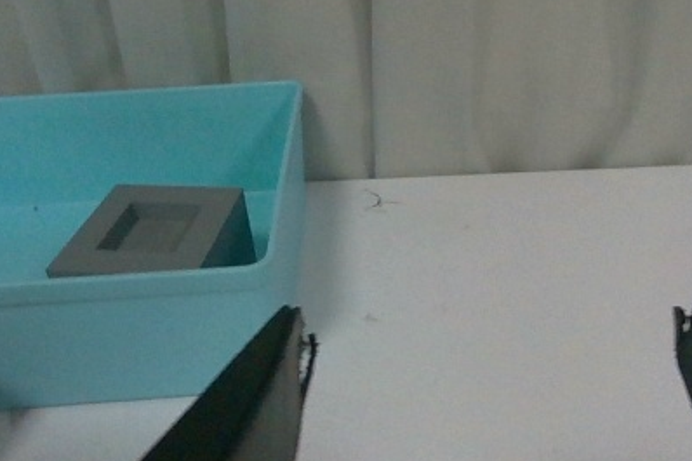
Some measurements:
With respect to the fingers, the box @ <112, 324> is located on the left.
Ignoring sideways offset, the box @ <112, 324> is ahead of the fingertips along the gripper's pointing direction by 20.1 centimeters.
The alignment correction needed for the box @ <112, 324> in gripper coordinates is 16.8 centimeters to the left and 19.4 centimeters down.
